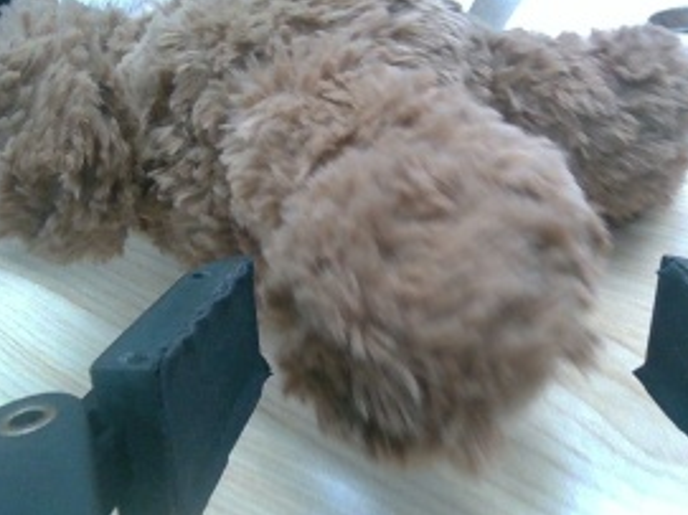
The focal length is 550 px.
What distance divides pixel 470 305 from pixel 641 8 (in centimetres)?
39.4

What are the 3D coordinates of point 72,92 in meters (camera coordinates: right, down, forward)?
(-0.082, -0.050, 0.178)

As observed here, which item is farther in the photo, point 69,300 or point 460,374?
point 69,300

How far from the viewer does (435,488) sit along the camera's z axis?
15.4 centimetres

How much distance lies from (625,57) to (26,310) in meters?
0.268

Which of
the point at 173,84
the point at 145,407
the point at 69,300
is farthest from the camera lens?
the point at 69,300

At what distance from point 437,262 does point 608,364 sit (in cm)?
11.6

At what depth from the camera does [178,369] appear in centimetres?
6.9

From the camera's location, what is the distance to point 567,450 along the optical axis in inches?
6.00

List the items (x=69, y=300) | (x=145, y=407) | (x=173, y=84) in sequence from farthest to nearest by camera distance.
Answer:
(x=69, y=300)
(x=173, y=84)
(x=145, y=407)

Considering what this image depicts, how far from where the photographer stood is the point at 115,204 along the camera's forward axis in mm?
187

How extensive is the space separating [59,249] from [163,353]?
15.0 cm

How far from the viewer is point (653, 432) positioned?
5.92 inches

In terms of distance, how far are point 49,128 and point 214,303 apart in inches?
5.13

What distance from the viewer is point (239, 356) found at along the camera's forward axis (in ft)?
0.282

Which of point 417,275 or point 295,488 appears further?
point 295,488

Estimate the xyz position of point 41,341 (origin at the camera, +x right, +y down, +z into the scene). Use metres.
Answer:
(-0.124, 0.035, 0.244)

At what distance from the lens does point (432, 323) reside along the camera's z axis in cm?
8.1

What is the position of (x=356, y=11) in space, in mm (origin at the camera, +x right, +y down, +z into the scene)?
(4, -65, 145)

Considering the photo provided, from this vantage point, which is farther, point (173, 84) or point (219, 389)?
point (173, 84)

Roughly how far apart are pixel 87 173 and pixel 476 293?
0.145 meters

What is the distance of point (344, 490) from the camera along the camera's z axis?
0.161m

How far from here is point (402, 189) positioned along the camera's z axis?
88 mm
